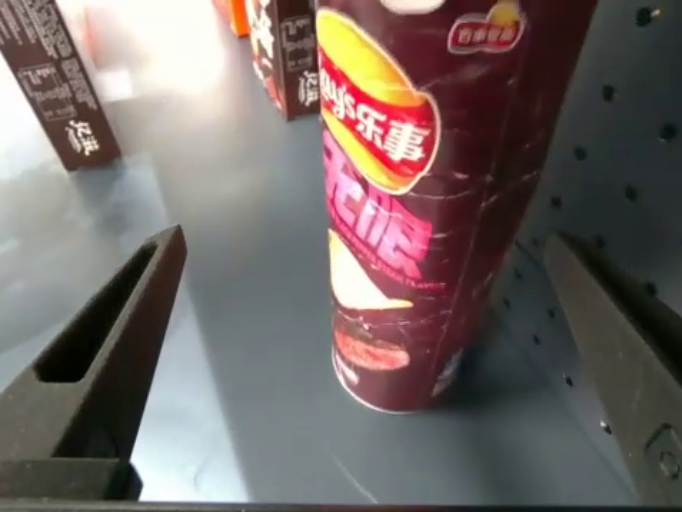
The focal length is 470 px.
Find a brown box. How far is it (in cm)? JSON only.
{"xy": [25, 22], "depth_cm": 27.5}
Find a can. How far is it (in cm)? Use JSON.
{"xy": [446, 70], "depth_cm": 9.7}
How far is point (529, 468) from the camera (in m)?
0.223
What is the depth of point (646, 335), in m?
0.085
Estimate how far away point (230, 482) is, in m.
0.220
